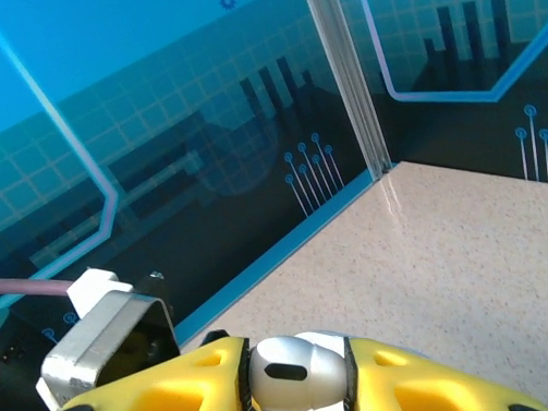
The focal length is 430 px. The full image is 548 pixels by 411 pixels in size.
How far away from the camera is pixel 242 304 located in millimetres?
727

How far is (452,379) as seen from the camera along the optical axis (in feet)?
0.224

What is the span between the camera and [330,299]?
0.648m

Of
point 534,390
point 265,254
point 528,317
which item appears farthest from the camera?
point 265,254

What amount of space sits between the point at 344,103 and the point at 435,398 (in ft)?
2.788

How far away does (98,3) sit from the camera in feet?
2.000

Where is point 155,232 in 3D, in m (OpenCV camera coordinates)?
(-0.198, 0.045, 0.721)

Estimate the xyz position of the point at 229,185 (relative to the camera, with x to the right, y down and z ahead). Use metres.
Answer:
(-0.080, -0.035, 0.777)

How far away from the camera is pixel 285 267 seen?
0.762m

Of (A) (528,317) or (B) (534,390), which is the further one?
(A) (528,317)

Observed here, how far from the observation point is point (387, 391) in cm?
6.6

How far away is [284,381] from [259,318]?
2.009 ft

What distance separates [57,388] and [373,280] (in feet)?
1.812

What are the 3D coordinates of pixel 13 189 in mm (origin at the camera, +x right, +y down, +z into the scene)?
(-360, -23, 600)

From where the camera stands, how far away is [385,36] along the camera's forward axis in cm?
75.2

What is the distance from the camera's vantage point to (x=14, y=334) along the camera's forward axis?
223 millimetres

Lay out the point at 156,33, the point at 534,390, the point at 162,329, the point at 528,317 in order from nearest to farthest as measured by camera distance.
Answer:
the point at 162,329, the point at 534,390, the point at 528,317, the point at 156,33

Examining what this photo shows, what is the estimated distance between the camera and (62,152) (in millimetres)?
622

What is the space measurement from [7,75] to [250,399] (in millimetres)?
633

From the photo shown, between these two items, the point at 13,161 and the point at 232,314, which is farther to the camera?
the point at 232,314

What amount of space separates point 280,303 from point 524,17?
54.0cm

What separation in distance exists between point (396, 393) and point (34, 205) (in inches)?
25.87

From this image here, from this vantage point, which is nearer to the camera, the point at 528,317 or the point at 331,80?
the point at 528,317
